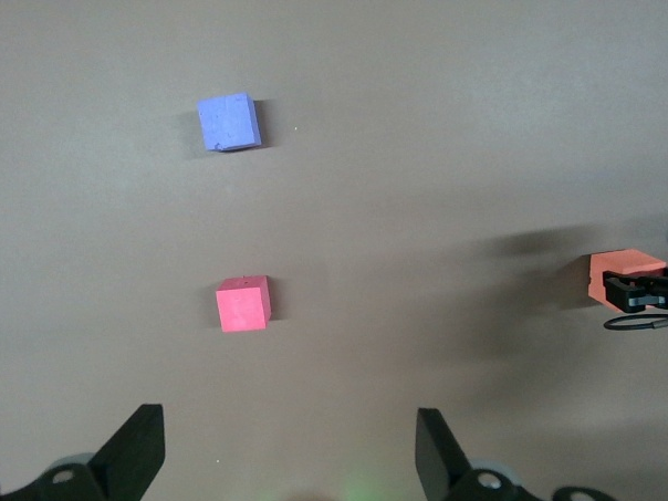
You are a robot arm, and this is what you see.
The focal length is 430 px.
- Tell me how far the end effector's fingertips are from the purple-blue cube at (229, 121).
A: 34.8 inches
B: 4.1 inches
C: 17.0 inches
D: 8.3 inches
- C
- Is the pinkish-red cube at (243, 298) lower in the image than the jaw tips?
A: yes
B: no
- B
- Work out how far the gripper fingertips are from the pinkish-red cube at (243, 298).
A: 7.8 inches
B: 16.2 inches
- B
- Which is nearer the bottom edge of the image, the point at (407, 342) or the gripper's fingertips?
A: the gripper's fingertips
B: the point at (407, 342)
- A
